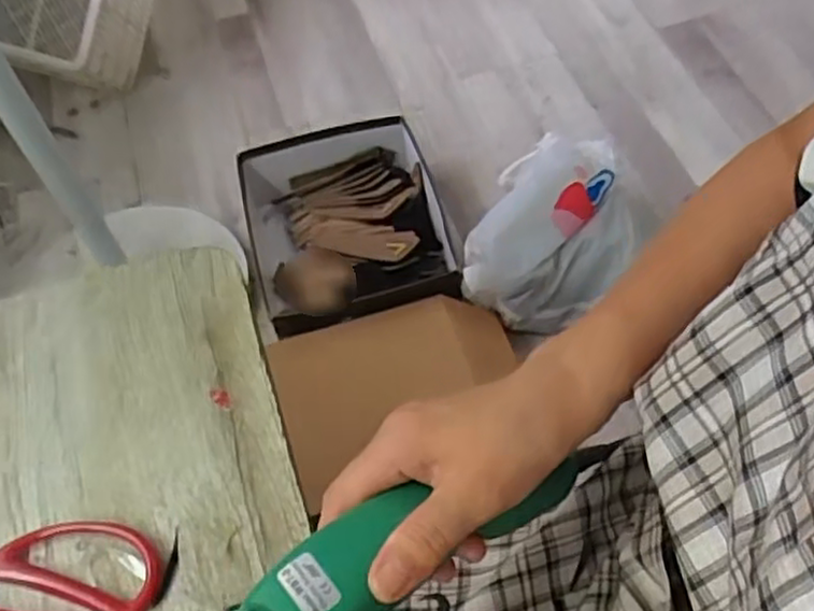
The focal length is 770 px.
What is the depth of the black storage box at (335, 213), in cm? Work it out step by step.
Edges: (249, 248), (440, 202)
Physical span ≈ 29.4 cm
Span in pixels = √((440 − 249)² + (248 − 202)²) = 196 px
Distance from the camera = focal length × physical span ÷ span in pixels = 770 × 29.4 ÷ 196 = 115.5 cm
